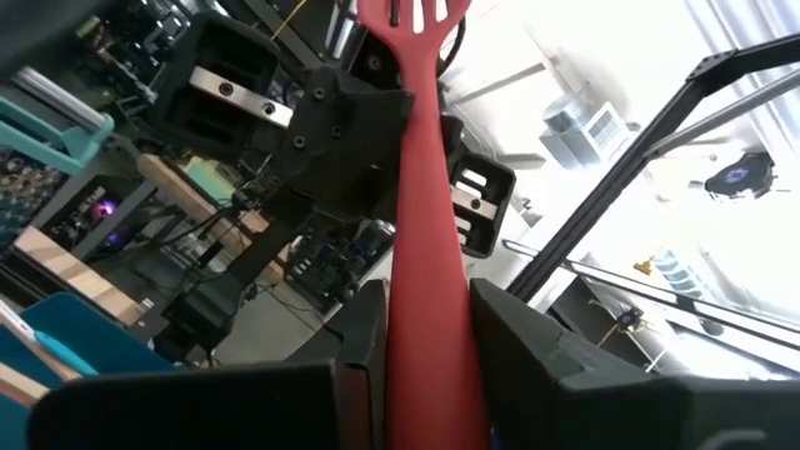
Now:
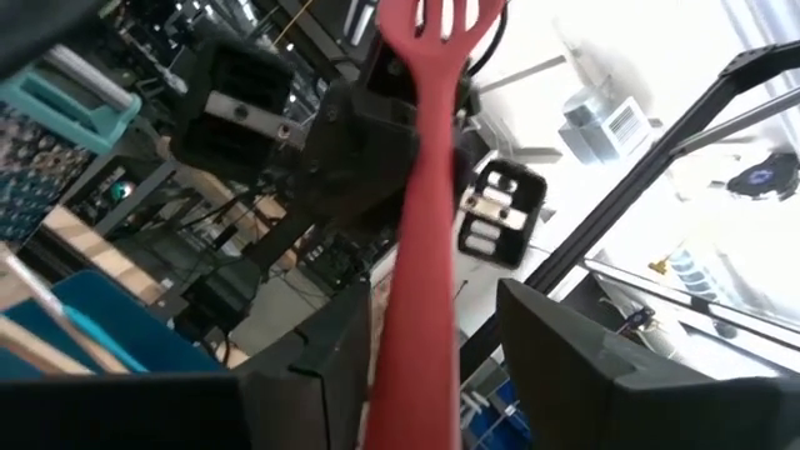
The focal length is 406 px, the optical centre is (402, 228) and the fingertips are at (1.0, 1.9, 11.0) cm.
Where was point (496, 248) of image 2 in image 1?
[468, 239]
